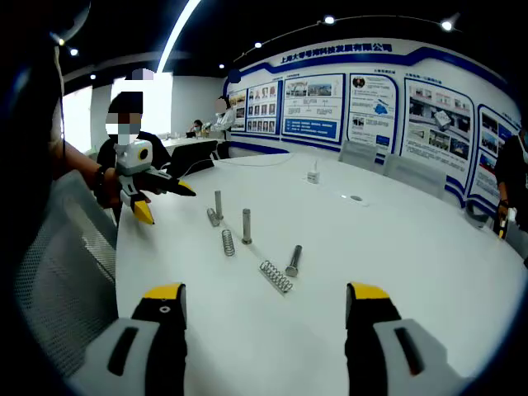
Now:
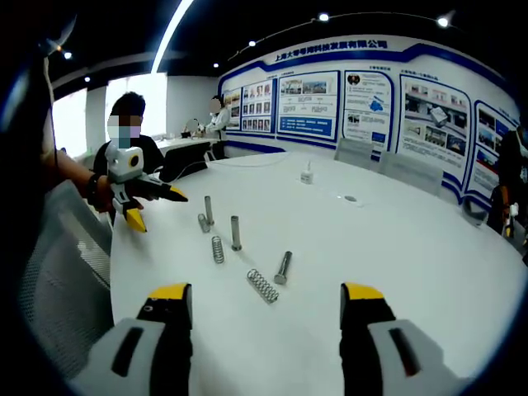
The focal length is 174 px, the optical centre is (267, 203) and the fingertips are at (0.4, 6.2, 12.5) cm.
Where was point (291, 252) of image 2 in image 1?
[301, 246]
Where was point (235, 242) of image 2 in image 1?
[245, 236]
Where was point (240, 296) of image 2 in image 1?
[251, 288]
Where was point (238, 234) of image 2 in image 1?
[248, 228]
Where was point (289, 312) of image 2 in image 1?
[298, 305]
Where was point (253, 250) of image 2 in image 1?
[263, 244]
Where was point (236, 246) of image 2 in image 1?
[246, 239]
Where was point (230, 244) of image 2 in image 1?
[240, 238]
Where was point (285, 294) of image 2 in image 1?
[297, 286]
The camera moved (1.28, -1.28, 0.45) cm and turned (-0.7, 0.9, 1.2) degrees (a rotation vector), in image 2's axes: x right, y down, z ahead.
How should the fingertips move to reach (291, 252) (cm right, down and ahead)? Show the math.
Same point in image 1: (301, 246)
Lens distortion: small
Corrected for the turn = (301, 246) rotated by (0.7, -0.9, -1.2) degrees = (299, 243)
Parallax in y = 243 - 252 = -9 px, too small to triangulate
Depth ≈ 25.8 cm
Right of the camera ≈ 3.8 cm
Down from the camera ≈ 7.5 cm
Offset = (right, down, depth) - fingertips = (3.8, 7.5, 25.8) - (0.4, 6.2, 12.5) = (3.4, 1.3, 13.3) cm
Would the fingertips close on that exact spot? no
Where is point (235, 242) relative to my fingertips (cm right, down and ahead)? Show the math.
Same point in image 1: (245, 236)
Lens distortion: small
Corrected for the turn = (245, 236) rotated by (0.7, -0.9, -1.2) degrees = (243, 234)
Parallax in x = 243 - 235 = 8 px, too small to triangulate
Depth ≈ 26.6 cm
Right of the camera ≈ -5.0 cm
Down from the camera ≈ 6.1 cm
Offset = (right, down, depth) - fingertips = (-5.0, 6.1, 26.6) - (0.4, 6.2, 12.5) = (-5.4, -0.1, 14.1) cm
Would the fingertips close on that exact spot? no
